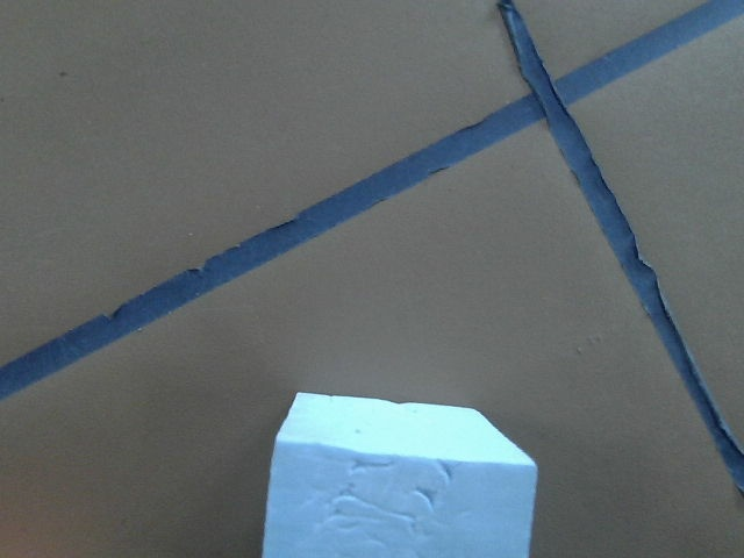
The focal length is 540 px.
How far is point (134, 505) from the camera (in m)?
0.176
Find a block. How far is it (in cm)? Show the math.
Pixel: (376, 479)
Edge pixels: (271, 474), (533, 496)
Size in pixels = sqrt((533 - 271)^2 + (496 - 474)^2) = 263 px
True size ≈ 6.0 cm
Distance = focal length * true size / size in pixels = 540 * 6.0 / 263 = 12.3 cm
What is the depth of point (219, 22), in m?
0.181
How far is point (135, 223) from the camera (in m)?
0.178
